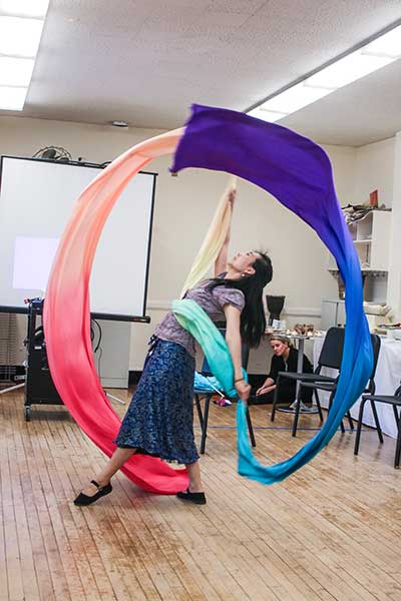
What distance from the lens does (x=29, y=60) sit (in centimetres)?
677

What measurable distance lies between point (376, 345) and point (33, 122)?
477cm

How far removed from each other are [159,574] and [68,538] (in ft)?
1.98

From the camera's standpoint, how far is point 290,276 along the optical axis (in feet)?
33.9

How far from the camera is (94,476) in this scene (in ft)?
17.7

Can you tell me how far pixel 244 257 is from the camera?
463 centimetres

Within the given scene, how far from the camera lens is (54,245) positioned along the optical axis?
8.78m

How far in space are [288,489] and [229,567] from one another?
1.59 m

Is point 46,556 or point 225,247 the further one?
point 225,247

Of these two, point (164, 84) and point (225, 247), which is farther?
point (164, 84)

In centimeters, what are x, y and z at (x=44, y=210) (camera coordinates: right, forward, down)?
(-158, 882, -91)

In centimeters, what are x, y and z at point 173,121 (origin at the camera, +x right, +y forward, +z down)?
(-29, 952, -195)

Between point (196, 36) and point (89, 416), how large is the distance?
280cm

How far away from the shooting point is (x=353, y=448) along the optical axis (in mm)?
6859

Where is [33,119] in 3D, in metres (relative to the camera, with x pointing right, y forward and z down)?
(-1.84, 9.61, -1.99)

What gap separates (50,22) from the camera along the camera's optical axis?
5961mm

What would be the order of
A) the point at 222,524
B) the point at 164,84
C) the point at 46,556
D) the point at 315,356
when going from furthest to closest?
the point at 315,356
the point at 164,84
the point at 222,524
the point at 46,556

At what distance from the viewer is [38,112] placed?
30.5 feet

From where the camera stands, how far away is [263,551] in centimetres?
411

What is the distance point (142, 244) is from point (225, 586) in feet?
18.6

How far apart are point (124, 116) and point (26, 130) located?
1.15 m

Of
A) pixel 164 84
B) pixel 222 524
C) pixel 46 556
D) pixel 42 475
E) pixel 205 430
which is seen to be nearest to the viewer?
pixel 46 556

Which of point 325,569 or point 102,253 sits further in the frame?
point 102,253
